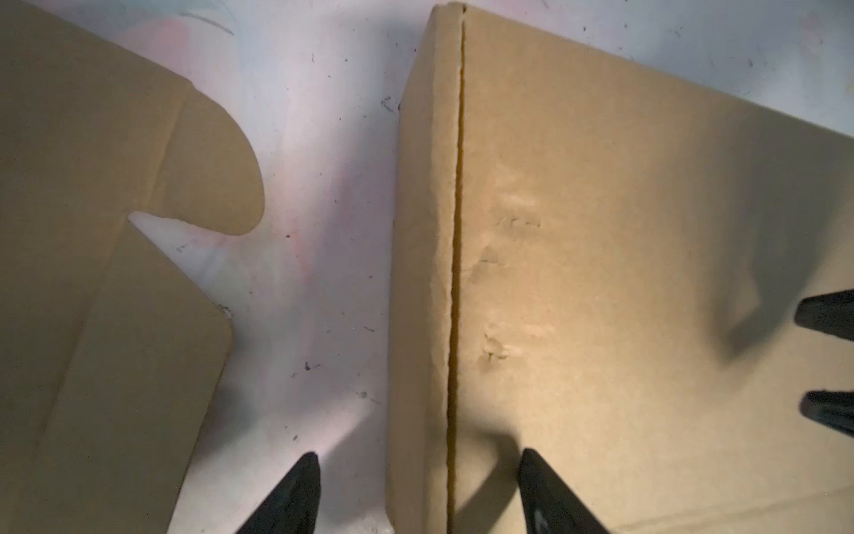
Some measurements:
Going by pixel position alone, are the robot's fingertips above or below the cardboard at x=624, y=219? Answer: Below.
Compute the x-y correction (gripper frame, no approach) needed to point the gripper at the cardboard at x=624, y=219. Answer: 7.6 centimeters to the right and 6.1 centimeters up.
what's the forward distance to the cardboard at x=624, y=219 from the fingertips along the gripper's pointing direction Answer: 4.4 centimeters.
